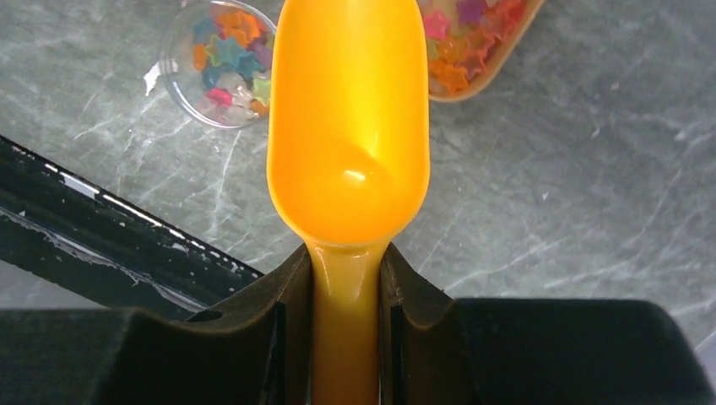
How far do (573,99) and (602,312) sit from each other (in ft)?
1.063

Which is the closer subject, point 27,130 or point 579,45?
point 579,45

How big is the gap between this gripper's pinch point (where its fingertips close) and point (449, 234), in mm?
216

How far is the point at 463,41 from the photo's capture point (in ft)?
0.891

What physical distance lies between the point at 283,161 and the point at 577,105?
281 mm

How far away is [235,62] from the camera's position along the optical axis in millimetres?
288

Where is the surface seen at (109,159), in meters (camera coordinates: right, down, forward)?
(-0.225, -0.037, 0.320)

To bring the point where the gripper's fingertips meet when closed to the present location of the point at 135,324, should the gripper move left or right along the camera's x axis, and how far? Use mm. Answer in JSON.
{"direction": "left", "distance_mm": 16}

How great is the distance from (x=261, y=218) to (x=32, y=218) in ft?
0.699

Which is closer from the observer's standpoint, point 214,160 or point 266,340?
point 266,340

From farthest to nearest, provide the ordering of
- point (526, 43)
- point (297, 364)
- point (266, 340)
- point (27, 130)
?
point (27, 130) > point (526, 43) > point (297, 364) > point (266, 340)

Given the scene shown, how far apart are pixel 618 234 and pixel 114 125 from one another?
469mm

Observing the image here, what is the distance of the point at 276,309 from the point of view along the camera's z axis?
0.079 metres

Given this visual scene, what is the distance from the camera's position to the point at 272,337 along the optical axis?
0.071m

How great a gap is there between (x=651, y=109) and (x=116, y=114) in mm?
453

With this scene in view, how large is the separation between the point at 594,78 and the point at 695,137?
0.111m

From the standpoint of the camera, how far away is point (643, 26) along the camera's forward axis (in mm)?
284

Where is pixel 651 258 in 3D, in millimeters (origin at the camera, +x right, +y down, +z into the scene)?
(283, 57, 358)

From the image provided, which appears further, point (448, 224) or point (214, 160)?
point (448, 224)

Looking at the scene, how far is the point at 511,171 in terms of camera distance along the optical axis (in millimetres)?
325

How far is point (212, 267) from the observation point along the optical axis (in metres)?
0.358

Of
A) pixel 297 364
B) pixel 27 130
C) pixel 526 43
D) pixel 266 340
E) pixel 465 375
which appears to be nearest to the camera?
pixel 465 375

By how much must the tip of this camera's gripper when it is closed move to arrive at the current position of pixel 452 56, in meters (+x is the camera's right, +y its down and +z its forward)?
(0.072, -0.127, 0.125)

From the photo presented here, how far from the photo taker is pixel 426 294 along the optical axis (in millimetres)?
87

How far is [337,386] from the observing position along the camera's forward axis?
0.112m

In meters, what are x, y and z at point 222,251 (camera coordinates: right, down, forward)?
(-0.137, 0.048, 0.353)

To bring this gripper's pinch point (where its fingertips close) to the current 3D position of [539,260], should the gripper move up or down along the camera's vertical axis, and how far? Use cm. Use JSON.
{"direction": "down", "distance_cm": 4.0}
